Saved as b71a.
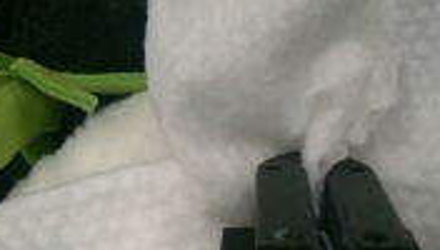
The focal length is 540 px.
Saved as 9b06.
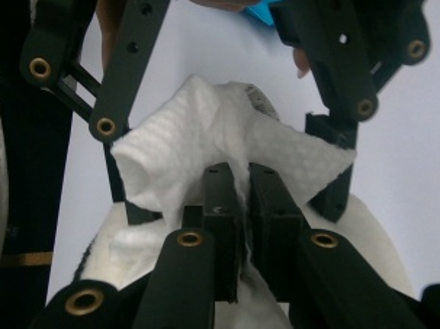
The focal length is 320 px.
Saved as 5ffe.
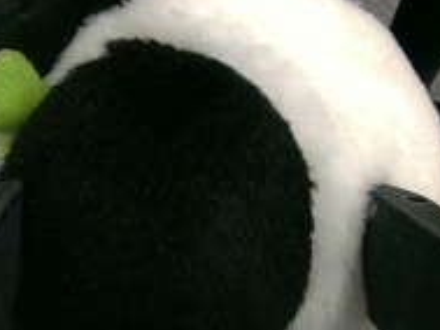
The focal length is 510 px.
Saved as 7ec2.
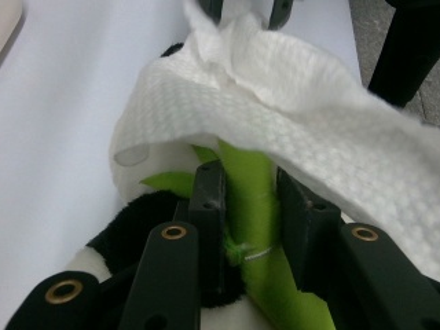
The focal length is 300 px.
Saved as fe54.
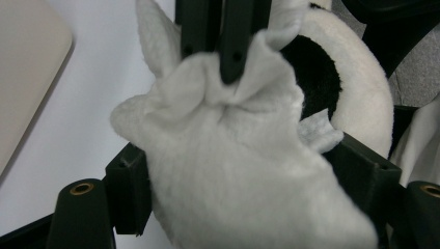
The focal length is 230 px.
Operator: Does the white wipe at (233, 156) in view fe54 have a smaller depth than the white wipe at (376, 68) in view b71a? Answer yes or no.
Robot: Yes.
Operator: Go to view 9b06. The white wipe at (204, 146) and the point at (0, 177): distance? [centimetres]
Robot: About 26.8 cm.
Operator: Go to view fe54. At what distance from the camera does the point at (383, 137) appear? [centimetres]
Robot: About 8.1 cm.
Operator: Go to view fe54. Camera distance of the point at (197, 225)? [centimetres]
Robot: About 6.7 cm.
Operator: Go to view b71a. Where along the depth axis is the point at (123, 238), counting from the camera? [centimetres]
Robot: About 12.2 cm.
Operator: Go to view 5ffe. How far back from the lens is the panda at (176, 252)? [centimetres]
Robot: About 8.6 cm.
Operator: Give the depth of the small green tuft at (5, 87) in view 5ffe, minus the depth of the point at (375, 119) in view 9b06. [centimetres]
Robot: -20.2 cm.
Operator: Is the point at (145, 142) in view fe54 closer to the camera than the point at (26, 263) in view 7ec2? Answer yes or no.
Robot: Yes.
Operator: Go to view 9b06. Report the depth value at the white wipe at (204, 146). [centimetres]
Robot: About 9.5 cm.
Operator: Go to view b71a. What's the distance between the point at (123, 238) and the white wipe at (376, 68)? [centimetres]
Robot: About 6.7 cm.
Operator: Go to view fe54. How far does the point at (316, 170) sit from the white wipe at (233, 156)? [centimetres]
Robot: About 2.3 cm.
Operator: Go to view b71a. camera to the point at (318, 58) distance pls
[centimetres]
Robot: About 11.1 cm.
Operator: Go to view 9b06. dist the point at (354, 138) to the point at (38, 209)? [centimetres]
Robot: About 30.4 cm.
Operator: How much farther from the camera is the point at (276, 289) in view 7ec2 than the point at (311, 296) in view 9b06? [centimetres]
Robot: 2.7 cm.
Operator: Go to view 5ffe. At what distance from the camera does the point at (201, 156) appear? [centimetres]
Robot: About 9.0 cm.
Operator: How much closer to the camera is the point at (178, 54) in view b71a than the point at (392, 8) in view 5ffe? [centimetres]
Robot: 103.7 cm.
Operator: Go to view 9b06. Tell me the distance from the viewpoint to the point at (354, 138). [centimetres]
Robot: About 10.3 cm.
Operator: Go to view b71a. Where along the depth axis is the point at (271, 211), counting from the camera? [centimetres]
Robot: About 8.5 cm.
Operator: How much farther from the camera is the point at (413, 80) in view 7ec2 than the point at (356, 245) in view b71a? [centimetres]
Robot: 34.4 cm.
